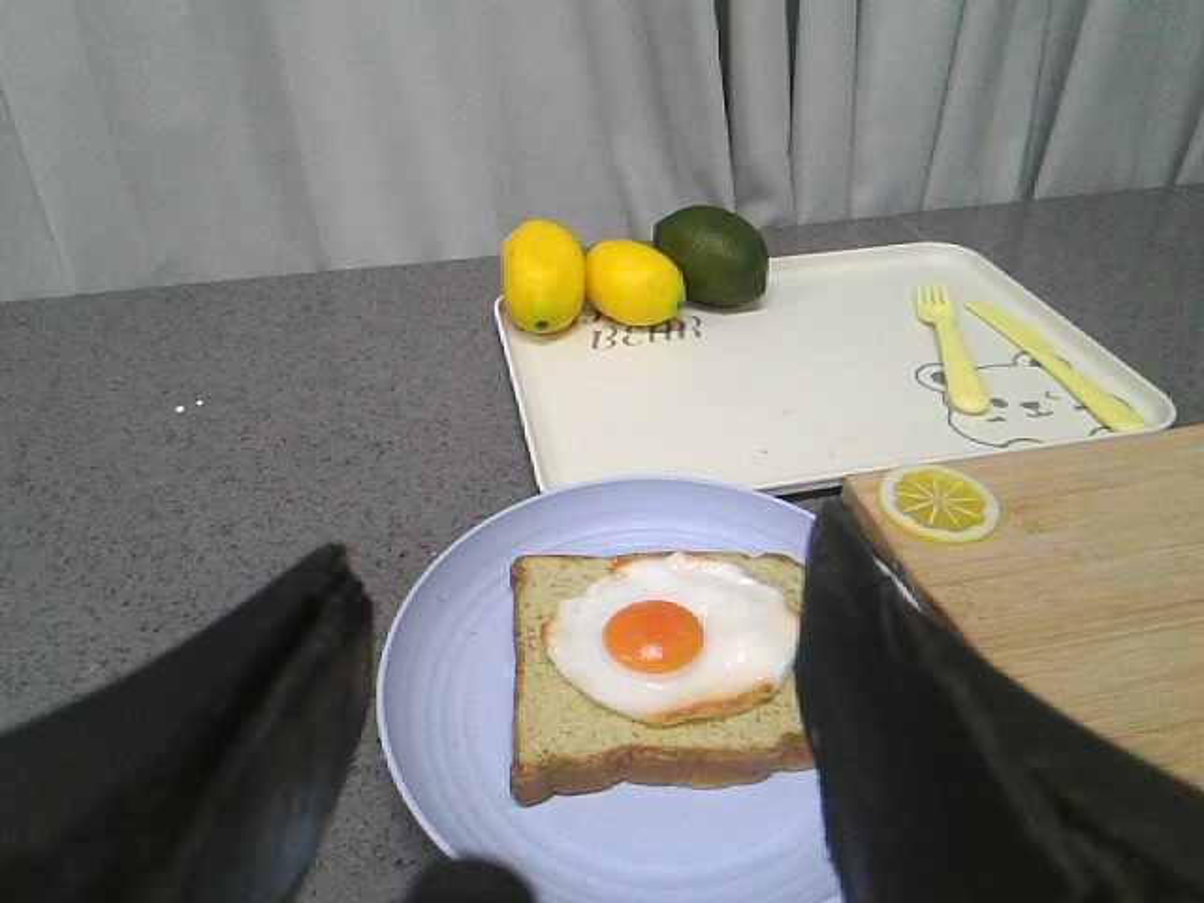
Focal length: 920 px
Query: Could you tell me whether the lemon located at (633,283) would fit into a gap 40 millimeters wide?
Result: no
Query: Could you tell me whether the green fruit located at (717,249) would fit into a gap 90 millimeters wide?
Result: yes
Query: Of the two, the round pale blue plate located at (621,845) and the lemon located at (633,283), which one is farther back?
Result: lemon
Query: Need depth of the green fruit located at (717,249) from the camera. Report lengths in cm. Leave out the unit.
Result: 63.7
